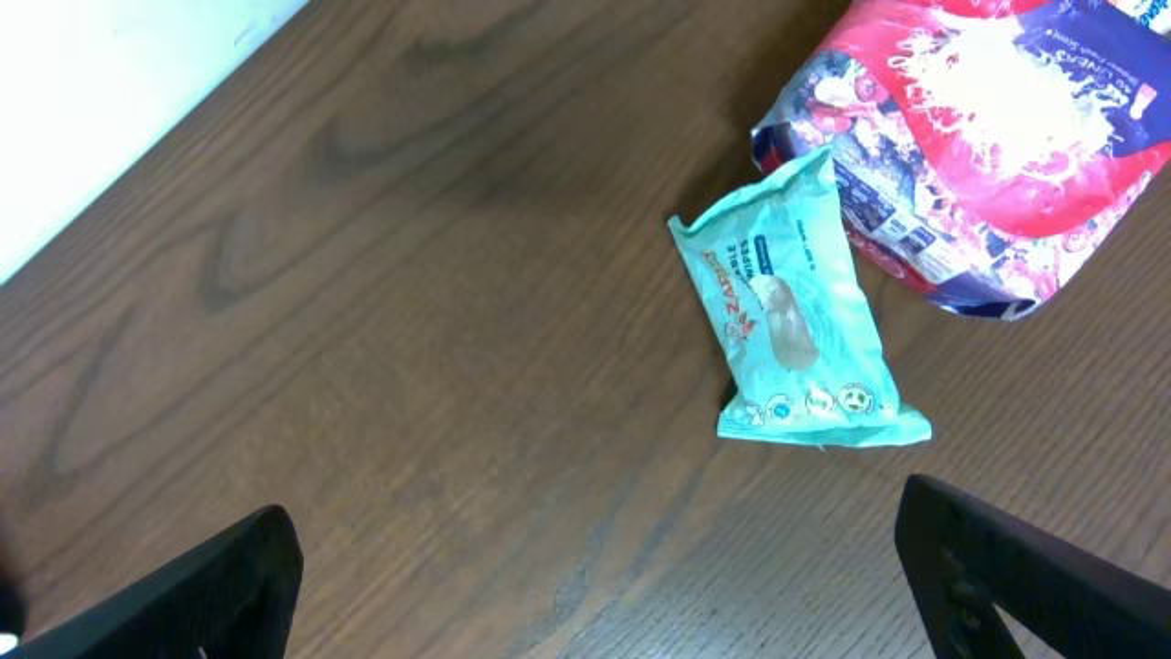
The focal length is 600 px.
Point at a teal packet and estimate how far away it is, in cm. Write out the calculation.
Pixel: (762, 248)
Endpoints: (737, 191), (829, 443)
Size in pixels = √((829 - 737)² + (443 - 191)²) = 268 px
Real size ≈ 11.7 cm
Depth = focal length × real size / size in pixels = 600 × 11.7 / 268 = 26.2 cm
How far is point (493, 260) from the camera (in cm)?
30.5
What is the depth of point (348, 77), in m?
0.33
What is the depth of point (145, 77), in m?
0.30
